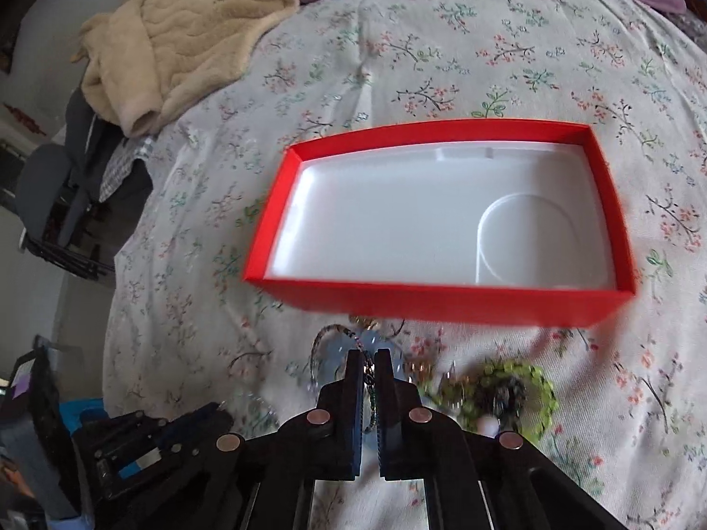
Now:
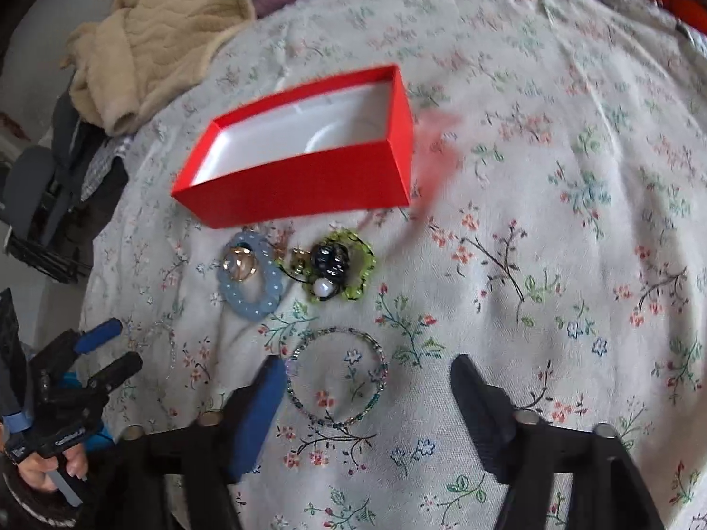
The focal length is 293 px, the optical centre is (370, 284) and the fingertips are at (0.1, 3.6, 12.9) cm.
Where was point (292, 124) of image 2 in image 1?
[429, 173]
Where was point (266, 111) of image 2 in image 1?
[381, 148]
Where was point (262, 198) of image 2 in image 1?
[400, 304]
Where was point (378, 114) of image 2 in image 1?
[567, 196]
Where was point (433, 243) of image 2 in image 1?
[615, 384]
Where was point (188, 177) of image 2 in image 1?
[267, 249]
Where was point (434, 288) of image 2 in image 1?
[607, 430]
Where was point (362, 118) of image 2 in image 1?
[548, 199]
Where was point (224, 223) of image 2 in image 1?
[320, 308]
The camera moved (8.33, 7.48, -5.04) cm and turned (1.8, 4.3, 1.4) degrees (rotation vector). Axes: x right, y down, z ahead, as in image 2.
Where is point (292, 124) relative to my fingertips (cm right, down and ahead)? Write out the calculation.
In image 1: (429, 173)
Lens distortion: too large to triangulate
Depth by eye ≈ 20.1 cm
Right of the camera ≈ -6.2 cm
Down from the camera ≈ -12.7 cm
Offset = (right, down, depth) - fingertips = (-6.2, -12.7, 20.1) - (0.1, 3.6, 12.9) = (-6.3, -16.3, 7.2) cm
If I closed now, would that point be between the fingertips? no
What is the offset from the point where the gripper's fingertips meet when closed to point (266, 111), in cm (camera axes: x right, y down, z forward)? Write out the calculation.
In image 1: (381, 148)
Lens distortion: too large to triangulate
Depth by eye ≈ 20.8 cm
Right of the camera ≈ -8.9 cm
Down from the camera ≈ -14.9 cm
Offset = (right, down, depth) - fingertips = (-8.9, -14.9, 20.8) - (0.1, 3.6, 12.9) = (-9.0, -18.5, 7.9) cm
If I closed now, would that point be between the fingertips? no
